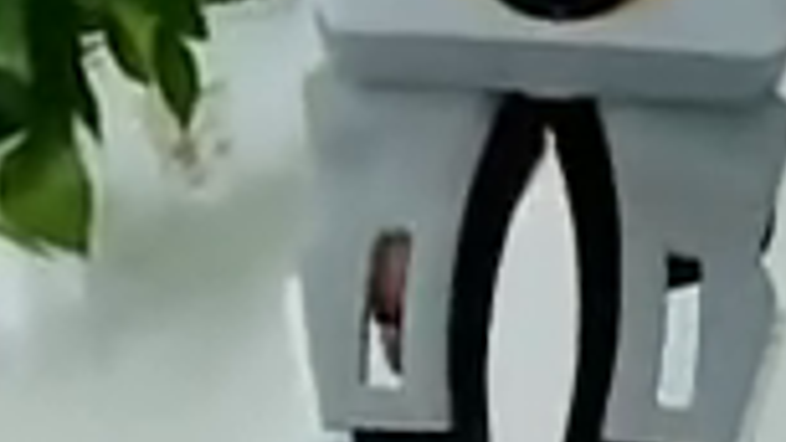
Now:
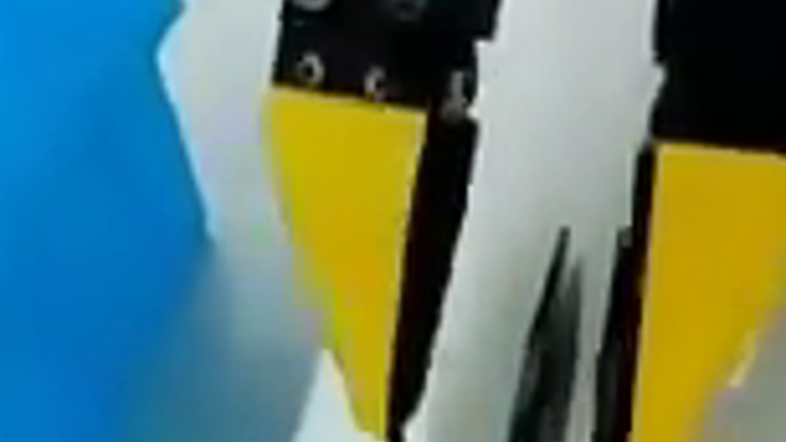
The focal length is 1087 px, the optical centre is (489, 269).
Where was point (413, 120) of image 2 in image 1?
moved
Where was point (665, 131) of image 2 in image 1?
moved
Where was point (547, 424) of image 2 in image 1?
out of view
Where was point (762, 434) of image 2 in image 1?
out of view
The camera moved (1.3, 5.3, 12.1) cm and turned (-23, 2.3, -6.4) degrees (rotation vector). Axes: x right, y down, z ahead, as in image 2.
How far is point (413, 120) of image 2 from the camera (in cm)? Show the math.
Same point in image 1: it moved, so can't triangulate
Depth by eye ≈ 12.4 cm
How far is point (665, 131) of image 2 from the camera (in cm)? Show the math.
Same point in image 1: it moved, so can't triangulate
Depth by eye ≈ 11.9 cm
